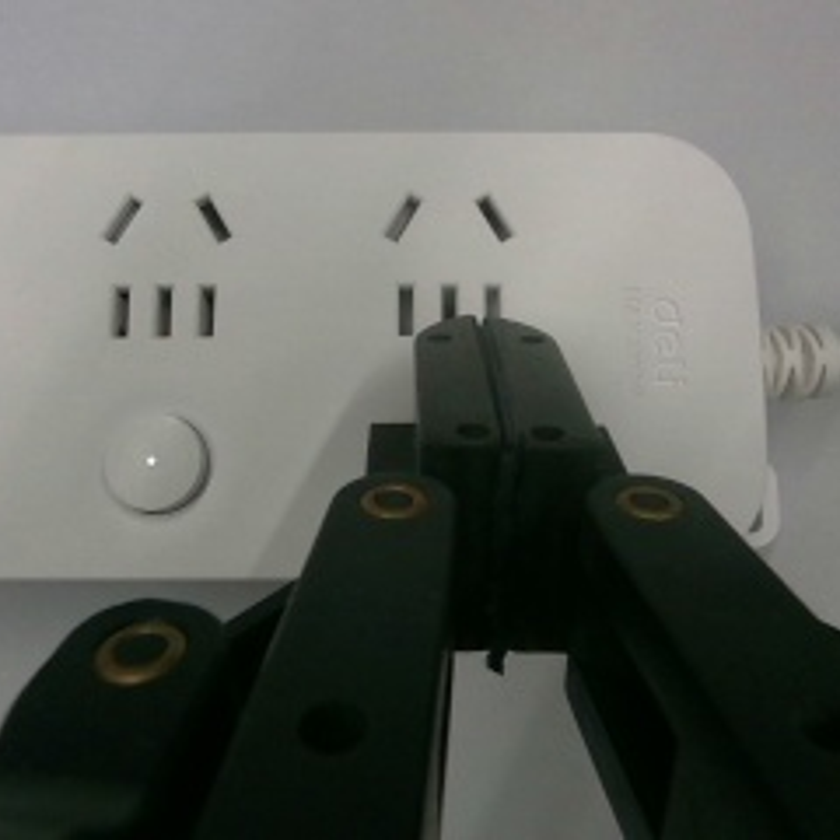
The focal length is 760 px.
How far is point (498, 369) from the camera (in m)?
0.093
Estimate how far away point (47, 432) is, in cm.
11.0
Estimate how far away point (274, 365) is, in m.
0.111
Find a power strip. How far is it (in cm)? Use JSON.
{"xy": [47, 341], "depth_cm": 11.2}
